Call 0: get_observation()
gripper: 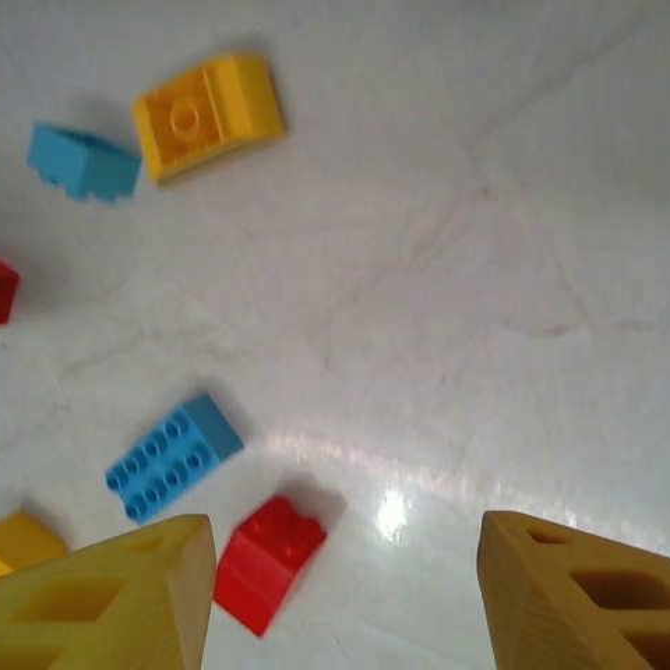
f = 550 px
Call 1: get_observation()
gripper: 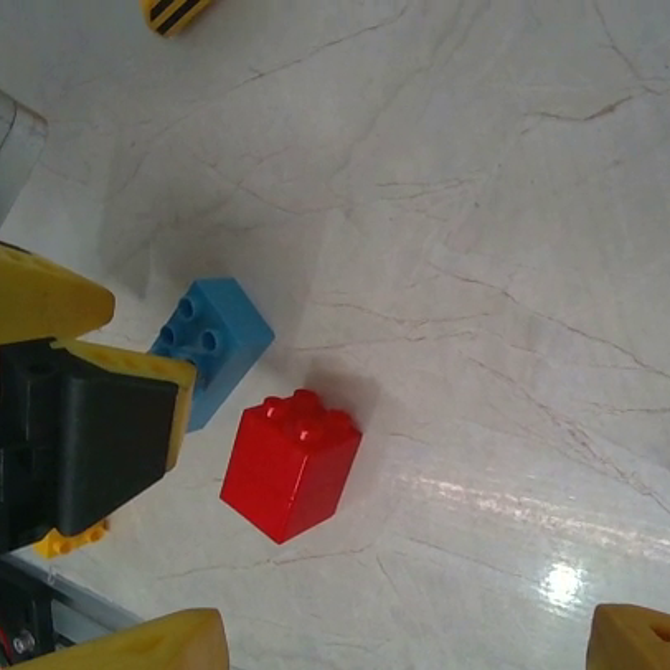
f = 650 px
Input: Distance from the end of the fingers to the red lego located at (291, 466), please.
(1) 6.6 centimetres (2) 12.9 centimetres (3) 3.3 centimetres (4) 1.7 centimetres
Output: (2) 12.9 centimetres
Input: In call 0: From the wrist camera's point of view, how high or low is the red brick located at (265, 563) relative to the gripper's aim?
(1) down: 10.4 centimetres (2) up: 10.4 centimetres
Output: (1) down: 10.4 centimetres
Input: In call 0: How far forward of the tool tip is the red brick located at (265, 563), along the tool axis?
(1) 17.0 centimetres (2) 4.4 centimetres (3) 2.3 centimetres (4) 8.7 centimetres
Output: (4) 8.7 centimetres
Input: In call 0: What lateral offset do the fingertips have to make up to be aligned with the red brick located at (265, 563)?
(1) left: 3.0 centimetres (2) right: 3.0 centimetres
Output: (1) left: 3.0 centimetres
